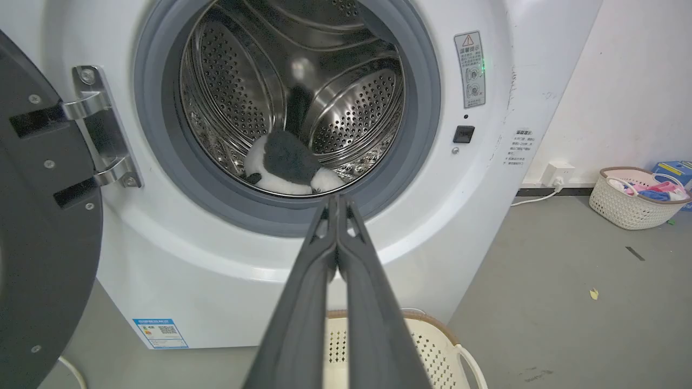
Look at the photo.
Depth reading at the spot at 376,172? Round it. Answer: 16 in
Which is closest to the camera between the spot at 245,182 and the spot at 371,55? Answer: the spot at 245,182
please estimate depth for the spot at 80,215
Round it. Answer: 10 in
